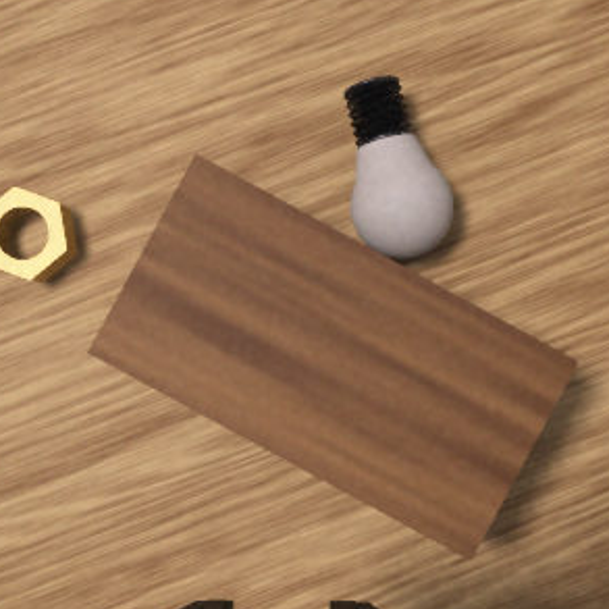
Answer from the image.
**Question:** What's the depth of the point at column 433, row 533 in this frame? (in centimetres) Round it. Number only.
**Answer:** 20

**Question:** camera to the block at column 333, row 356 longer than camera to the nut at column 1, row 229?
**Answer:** no

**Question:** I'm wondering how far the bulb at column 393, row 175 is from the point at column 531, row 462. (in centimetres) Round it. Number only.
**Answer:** 8

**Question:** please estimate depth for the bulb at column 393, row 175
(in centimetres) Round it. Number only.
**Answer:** 23

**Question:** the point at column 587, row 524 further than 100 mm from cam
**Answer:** yes

